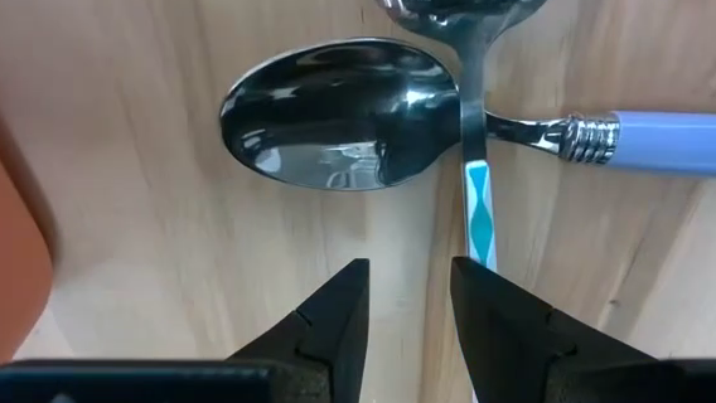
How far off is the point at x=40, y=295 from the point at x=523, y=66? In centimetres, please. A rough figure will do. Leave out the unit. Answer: 14
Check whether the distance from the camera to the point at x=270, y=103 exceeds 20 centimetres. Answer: No.
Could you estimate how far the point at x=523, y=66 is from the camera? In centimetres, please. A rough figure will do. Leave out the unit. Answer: 9
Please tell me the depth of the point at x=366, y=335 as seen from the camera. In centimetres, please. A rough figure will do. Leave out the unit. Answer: 9
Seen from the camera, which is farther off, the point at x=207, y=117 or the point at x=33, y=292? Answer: point at x=33, y=292
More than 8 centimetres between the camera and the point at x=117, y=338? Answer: Yes.
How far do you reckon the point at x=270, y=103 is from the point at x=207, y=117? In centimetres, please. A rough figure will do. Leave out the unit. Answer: 2
